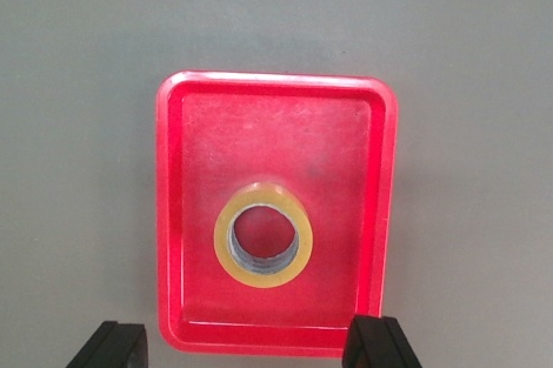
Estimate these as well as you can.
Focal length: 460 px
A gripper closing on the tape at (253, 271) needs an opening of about 0.108 m.
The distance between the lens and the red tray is 0.533 m.
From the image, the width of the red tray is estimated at 0.263 m.
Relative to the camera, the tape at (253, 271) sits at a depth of 0.515 m.
